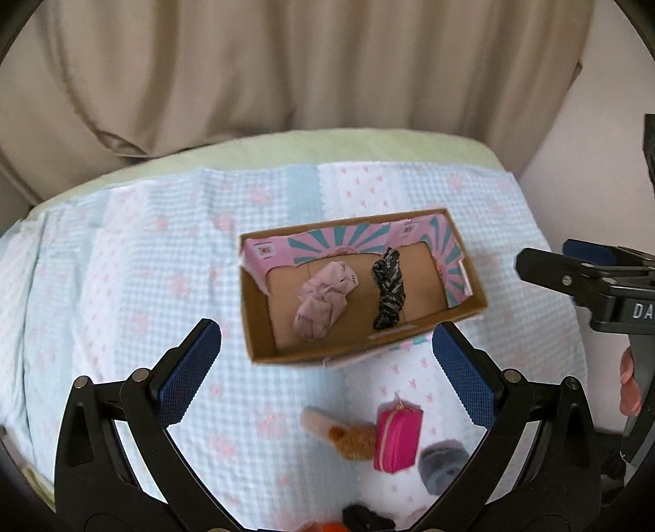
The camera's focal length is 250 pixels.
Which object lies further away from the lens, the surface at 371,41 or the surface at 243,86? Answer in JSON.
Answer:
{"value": "surface at 243,86"}
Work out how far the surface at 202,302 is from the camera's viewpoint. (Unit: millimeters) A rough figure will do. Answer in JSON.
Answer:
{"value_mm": 416}
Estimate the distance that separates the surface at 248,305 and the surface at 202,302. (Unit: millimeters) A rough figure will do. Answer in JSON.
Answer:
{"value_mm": 150}
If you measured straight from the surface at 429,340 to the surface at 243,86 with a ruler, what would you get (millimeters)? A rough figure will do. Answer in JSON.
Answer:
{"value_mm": 633}
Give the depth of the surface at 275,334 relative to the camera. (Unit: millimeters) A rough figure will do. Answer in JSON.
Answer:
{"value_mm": 377}
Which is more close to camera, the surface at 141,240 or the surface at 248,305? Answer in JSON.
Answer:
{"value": "surface at 248,305"}
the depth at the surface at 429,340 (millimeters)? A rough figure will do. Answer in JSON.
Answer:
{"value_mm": 394}
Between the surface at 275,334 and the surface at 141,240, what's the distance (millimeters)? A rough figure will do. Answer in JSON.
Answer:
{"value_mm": 394}
